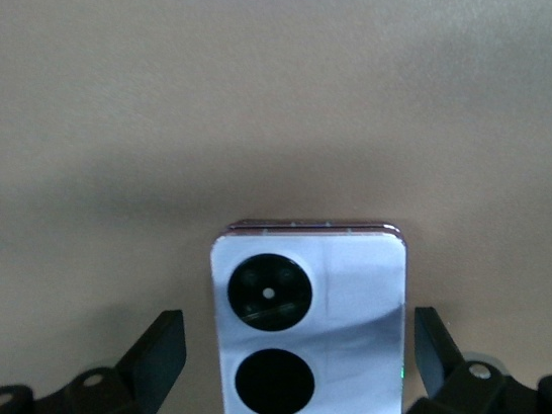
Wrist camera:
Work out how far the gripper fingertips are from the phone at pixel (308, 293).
1.2 inches
